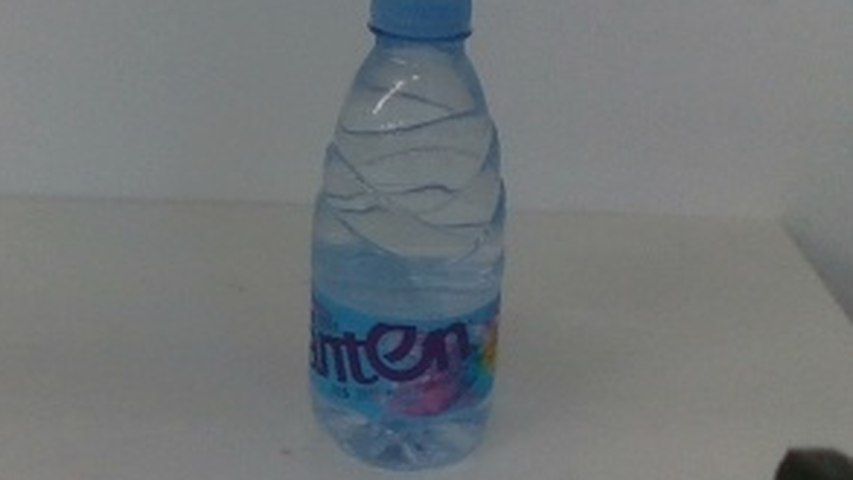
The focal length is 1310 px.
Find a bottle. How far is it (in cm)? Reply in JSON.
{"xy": [403, 242], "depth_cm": 43.3}
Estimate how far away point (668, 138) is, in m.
0.665
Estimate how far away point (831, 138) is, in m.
0.661
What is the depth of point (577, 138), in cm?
66.6
